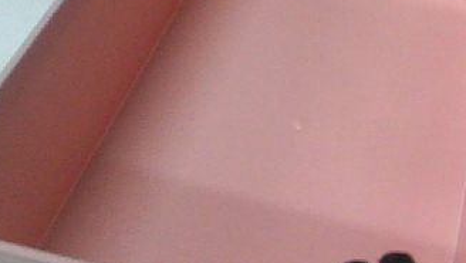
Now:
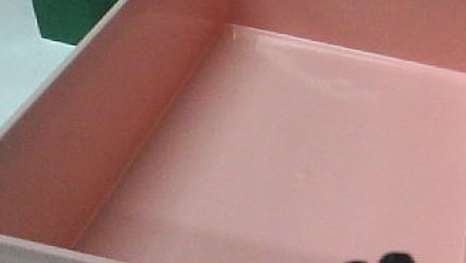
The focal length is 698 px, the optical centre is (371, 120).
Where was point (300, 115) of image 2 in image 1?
[299, 52]
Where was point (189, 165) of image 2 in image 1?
[183, 110]
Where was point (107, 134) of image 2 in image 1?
[94, 85]
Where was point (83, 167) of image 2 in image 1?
[70, 123]
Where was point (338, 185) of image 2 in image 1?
[337, 134]
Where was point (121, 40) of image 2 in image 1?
out of view
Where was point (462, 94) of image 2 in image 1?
out of view
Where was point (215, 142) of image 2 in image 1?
[209, 84]
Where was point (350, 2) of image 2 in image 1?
out of view
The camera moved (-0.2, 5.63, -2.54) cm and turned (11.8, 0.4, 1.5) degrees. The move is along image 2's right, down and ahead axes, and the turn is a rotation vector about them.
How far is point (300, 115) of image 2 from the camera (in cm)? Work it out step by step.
In image 1: (299, 52)
Lens distortion: small
Without the rotation = (299, 52) rotated by (-11.8, -0.4, -1.5) degrees = (294, 198)
Parallax in y = 198 - 115 = 83 px
Pixels from centre = 198 - 120 = 78 px
Depth = (focal length · move down - pixels from centre · move ahead) / parallax = (698 · 5.63 - 78 · (-2.54)) / 83 = (3929.74 - (-198.12)) / 83 = 4127.86 / 83 = 49.7 cm
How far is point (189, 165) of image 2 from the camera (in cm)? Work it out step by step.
In image 1: (183, 110)
Lens distortion: small
Without the rotation = (183, 110) rotated by (-11.8, -0.4, -1.5) degrees = (176, 261)
Parallax in y = 261 - 165 = 96 px
Pixels from centre = 261 - 120 = 141 px
Depth = (focal length · move down - pixels from centre · move ahead) / parallax = (698 · 5.63 - 141 · (-2.54)) / 96 = (3929.74 - (-358.14)) / 96 = 4287.88 / 96 = 44.7 cm
